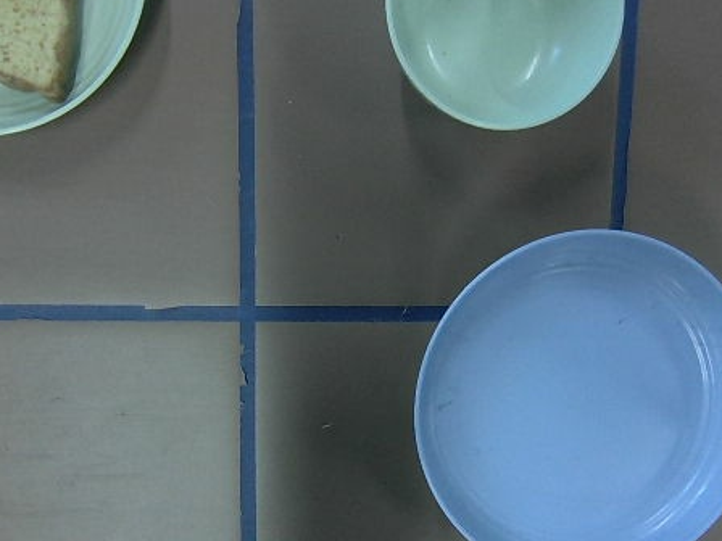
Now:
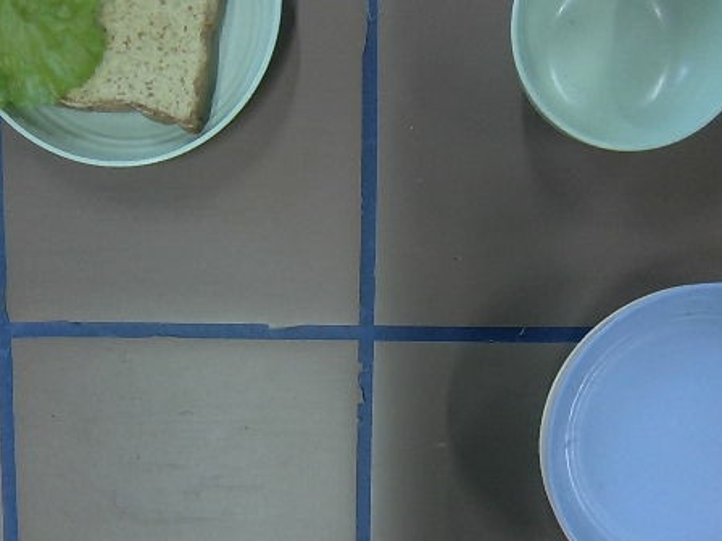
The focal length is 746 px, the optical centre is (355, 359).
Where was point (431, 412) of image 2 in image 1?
[315, 394]
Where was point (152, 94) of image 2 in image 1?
[8, 58]
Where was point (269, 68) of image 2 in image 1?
[137, 34]
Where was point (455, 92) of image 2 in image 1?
[333, 66]
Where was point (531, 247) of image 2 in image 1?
[412, 225]
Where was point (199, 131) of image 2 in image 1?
[61, 100]
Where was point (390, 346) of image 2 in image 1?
[273, 327]
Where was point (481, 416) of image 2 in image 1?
[365, 396]
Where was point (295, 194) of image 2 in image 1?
[169, 168]
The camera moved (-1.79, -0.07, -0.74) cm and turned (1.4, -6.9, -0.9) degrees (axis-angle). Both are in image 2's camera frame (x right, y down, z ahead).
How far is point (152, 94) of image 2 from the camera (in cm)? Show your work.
Same point in image 1: (8, 58)
Lens distortion: small
Corrected for the turn = (8, 58) rotated by (-1.4, 6.9, 0.9) degrees = (119, 88)
Shift in x = 119 - 152 = -33 px
Pixels from centre = 119 - 355 = -236 px
Depth = (focal length * move right - pixels from centre * move ahead) / shift = (746 * (-1.79) - (-236) * (-0.74)) / (-33) = (-1335.34 - 174.64) / (-33) = -1509.98 / (-33) = 45.8 cm
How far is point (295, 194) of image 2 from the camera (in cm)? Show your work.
Same point in image 1: (169, 168)
Lens distortion: small
Corrected for the turn = (169, 168) rotated by (-1.4, 6.9, 0.9) degrees = (266, 189)
Shift in x = 266 - 295 = -29 px
Pixels from centre = 266 - 355 = -89 px
Depth = (focal length * move right - pixels from centre * move ahead) / shift = (746 * (-1.79) - (-89) * (-0.74)) / (-29) = (-1335.34 - 65.86) / (-29) = -1401.2 / (-29) = 48.3 cm
